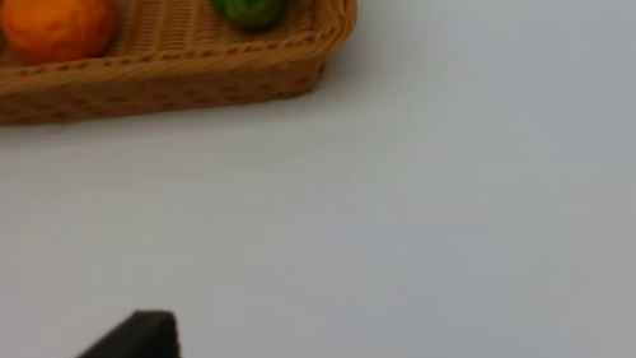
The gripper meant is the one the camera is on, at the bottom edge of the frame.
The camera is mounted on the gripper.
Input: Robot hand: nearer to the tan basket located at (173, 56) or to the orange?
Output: The tan basket.
